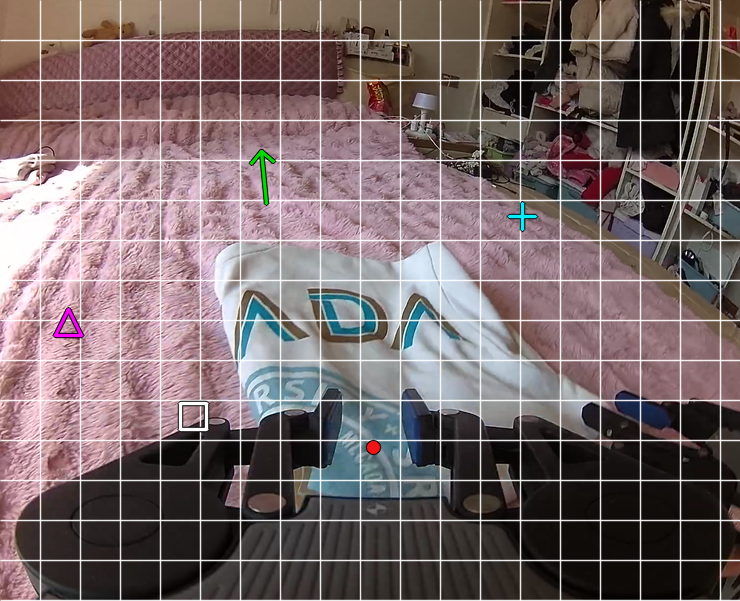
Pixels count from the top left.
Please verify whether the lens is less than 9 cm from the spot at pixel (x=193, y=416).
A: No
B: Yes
A
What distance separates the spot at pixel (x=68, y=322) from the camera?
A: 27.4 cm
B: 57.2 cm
A
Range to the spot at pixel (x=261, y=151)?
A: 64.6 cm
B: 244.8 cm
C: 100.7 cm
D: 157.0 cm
C
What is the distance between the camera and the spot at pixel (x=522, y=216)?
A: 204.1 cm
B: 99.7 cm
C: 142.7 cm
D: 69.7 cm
D
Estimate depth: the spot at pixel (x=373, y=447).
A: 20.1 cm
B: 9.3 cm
A
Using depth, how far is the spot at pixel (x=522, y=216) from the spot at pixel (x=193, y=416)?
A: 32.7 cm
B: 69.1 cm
B
